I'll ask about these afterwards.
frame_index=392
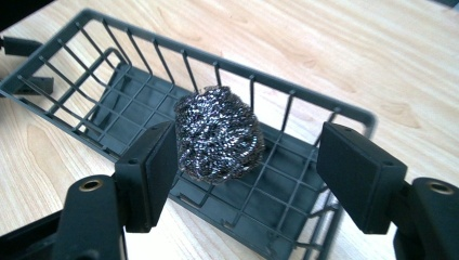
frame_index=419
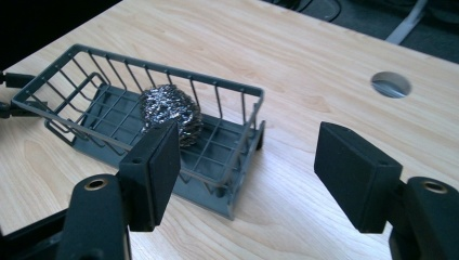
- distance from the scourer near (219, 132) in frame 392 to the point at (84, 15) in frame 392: 156mm
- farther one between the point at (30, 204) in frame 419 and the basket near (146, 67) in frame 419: the point at (30, 204) in frame 419
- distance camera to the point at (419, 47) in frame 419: 1175mm
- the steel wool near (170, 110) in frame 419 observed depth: 200mm
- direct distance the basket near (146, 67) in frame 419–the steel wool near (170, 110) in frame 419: 72mm
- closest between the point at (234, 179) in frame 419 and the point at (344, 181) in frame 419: the point at (344, 181) in frame 419
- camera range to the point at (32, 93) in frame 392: 269mm
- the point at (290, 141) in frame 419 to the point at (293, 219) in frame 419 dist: 91mm
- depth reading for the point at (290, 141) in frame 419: 286mm
